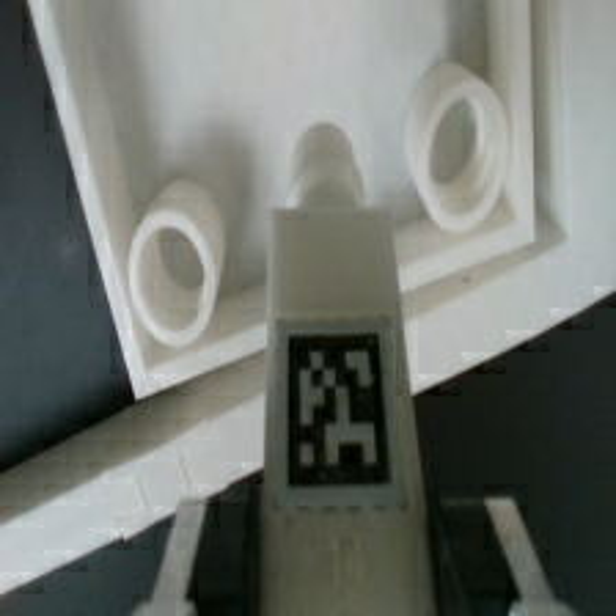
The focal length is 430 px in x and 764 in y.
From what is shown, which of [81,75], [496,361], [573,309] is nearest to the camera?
[81,75]

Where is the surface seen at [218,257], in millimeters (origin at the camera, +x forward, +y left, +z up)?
(177, 38, 11)

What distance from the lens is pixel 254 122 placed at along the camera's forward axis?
0.595 ft

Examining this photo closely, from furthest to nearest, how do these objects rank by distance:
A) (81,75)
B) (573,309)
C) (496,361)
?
(496,361)
(573,309)
(81,75)

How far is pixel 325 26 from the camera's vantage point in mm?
174

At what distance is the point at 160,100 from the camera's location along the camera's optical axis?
0.178 meters

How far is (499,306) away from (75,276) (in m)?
0.186

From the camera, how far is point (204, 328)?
0.614 feet

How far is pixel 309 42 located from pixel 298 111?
1.6 cm

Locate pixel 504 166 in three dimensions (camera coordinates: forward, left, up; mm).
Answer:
(163, -72, 29)

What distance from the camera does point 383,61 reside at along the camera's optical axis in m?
0.178

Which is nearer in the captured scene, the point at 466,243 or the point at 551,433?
the point at 466,243

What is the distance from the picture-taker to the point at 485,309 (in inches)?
7.01

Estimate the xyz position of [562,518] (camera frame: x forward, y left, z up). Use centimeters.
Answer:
(24.1, -13.8, -6.7)

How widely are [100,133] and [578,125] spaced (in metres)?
0.180

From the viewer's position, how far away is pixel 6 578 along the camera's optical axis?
20.0cm

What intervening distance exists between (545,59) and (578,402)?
11.1 cm

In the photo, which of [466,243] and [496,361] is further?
[496,361]

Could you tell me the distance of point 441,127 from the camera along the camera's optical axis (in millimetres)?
184

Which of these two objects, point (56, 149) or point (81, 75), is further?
point (56, 149)

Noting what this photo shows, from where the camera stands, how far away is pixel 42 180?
0.188 metres

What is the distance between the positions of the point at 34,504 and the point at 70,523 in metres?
0.018

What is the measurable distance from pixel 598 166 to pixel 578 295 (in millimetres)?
30
